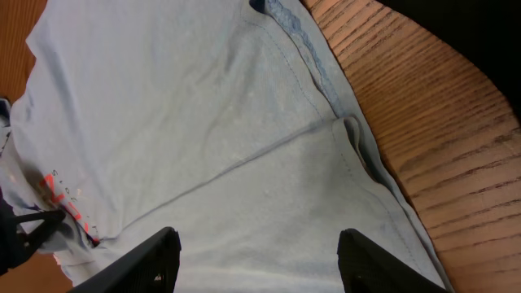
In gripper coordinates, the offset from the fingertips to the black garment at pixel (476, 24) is 3.7 in to the right, 2.8 in up and 2.1 in forward.
